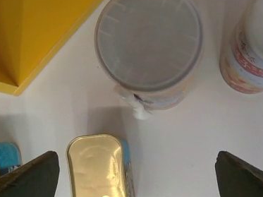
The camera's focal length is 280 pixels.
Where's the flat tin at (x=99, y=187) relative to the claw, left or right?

Left.

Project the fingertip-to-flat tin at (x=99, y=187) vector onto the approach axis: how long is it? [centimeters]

~3.6 cm.

